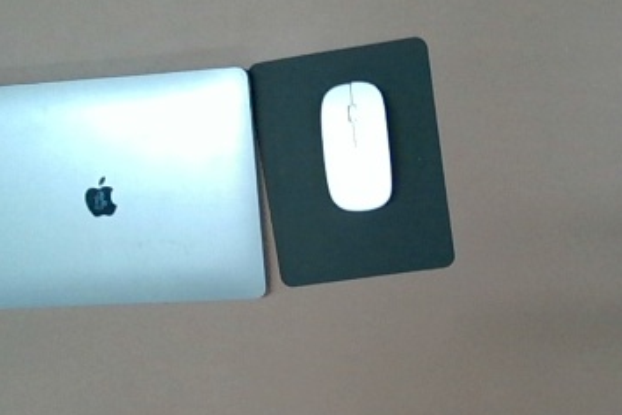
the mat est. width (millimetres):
165
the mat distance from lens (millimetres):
628
